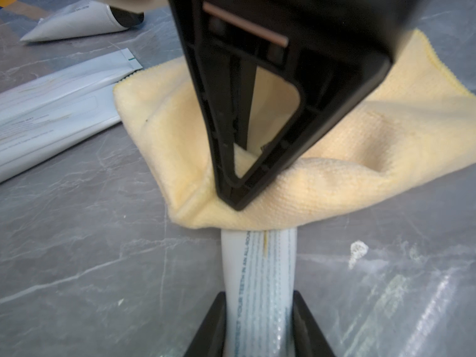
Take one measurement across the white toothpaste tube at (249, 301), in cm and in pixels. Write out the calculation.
Actual size ≈ 2.8 cm
Edges: (226, 301), (292, 301)
Apparent size = 292 − 226 = 66 px
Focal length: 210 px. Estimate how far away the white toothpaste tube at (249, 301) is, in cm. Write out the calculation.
Distance = focal length × actual size / apparent size = 210 × 2.8 / 66 = 8.9 cm
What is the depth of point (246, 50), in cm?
6.5
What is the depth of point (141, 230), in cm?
12.8
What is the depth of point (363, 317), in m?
0.096
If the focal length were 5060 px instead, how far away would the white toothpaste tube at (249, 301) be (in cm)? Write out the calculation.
Distance = focal length × actual size / apparent size = 5060 × 2.8 / 66 = 214.7 cm
